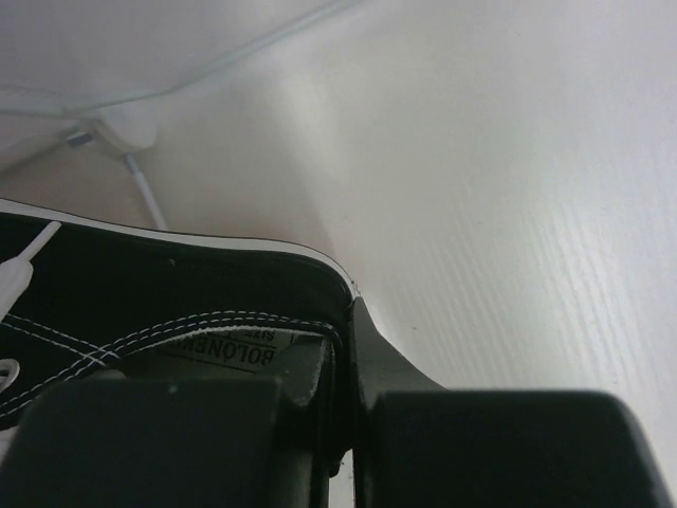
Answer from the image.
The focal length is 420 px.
**The point at (x=255, y=209) closer than the black canvas sneaker at (x=160, y=279)?**
No

**Tell me the distance from the viewpoint to the point at (x=527, y=327).**
19.7cm, roughly.

**Let me know whether the point at (x=512, y=121) is farther from the camera than 30cm.**
No

**The point at (x=654, y=164) is less than 30cm from camera, true?**
Yes

**Could you tell me how far apart the black canvas sneaker at (x=160, y=279) and the point at (x=527, y=327) really are?**
My estimate is 16.4cm.

**If I drew a straight line from the point at (x=333, y=216) to the point at (x=512, y=121), how long would it be?**
~8.8cm

